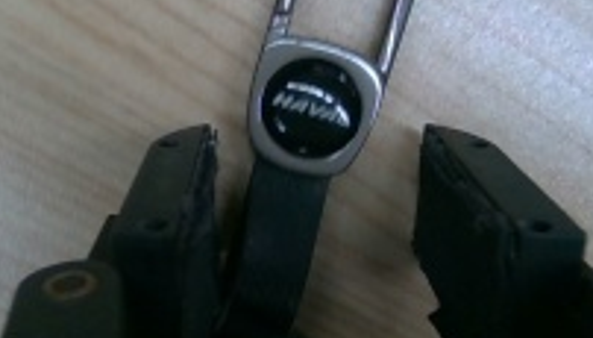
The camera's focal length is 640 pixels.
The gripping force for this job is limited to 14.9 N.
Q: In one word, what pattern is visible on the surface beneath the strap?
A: Woodgrain
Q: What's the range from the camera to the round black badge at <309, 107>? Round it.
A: 10cm.
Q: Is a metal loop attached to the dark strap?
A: Yes, a metal loop is attached to the dark strap.
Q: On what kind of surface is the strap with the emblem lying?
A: The strap is lying on a light-coloured wooden surface.
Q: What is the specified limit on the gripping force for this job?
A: The gripping force is limited to 14.9 N.
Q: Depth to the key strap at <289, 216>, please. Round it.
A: 9cm.
